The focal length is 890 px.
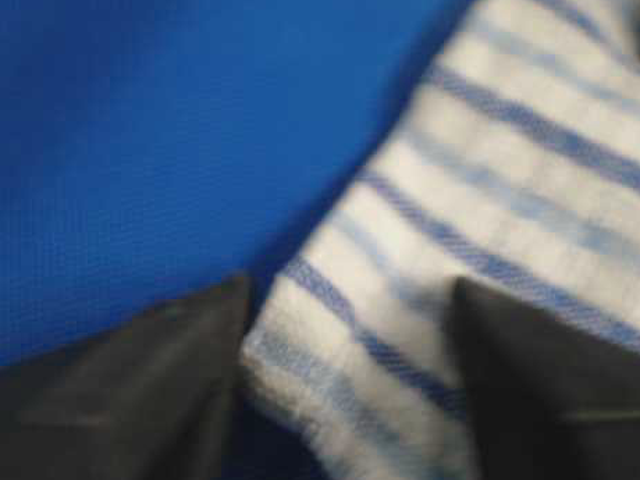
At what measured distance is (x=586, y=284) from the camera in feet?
0.533

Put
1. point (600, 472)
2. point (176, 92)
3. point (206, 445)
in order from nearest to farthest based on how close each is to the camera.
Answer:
point (600, 472), point (206, 445), point (176, 92)

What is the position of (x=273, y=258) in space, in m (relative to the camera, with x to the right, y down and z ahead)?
(-0.009, 0.003, 0.166)

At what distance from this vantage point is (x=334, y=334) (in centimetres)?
15.8

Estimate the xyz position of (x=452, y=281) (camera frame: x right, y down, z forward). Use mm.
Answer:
(24, 8, 163)

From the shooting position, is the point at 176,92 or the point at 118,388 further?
the point at 176,92

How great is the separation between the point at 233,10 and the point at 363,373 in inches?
3.06

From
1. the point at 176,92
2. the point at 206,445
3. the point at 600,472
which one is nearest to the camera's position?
the point at 600,472

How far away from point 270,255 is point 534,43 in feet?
0.239

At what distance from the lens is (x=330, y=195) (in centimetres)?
17.2

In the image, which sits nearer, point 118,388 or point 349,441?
point 118,388

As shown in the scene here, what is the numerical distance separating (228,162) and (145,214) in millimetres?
19

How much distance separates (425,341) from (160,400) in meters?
0.060

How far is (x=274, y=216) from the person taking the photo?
16.9cm

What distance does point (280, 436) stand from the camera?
6.07 inches

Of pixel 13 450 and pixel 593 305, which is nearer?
pixel 13 450

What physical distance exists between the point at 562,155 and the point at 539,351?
6.9 cm

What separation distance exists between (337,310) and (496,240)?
33 millimetres

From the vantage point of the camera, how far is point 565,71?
0.183 meters

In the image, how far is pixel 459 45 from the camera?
0.186 metres

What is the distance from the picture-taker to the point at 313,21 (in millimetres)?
183

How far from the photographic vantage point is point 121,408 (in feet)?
0.331

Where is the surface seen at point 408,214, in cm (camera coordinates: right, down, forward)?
(1.7, -0.5, 17.0)
